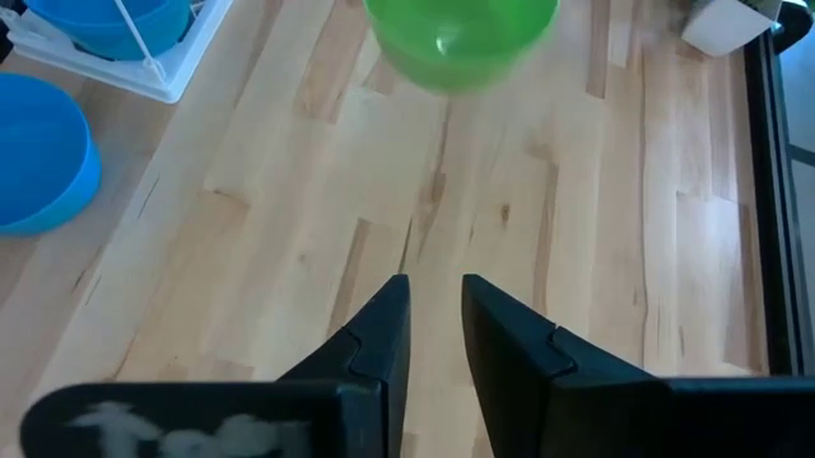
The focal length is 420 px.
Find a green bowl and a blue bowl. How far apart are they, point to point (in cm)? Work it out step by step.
Green bowl: at (453, 42), depth ≈ 27.7 cm
Blue bowl: at (49, 157), depth ≈ 31.5 cm
Gap across the image ≈ 31.5 cm
Depth gap = 31.5 - 27.7 = 3.8 cm
Straight-line distance = √(gap across the image² + depth gap²) = √(31.5² + 3.8²) = 31.7 cm
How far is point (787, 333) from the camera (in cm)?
37.8
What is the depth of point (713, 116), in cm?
46.9
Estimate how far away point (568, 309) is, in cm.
36.3
